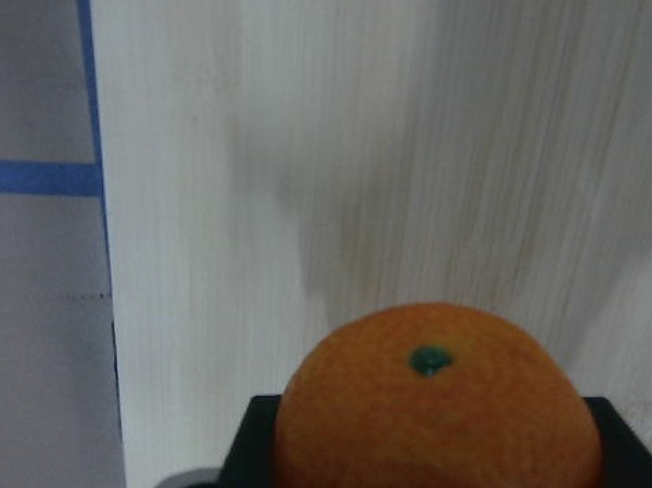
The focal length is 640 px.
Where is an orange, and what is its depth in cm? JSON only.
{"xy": [429, 414], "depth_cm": 11.5}
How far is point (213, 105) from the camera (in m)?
0.157
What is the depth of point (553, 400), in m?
0.123
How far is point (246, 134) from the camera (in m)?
0.160
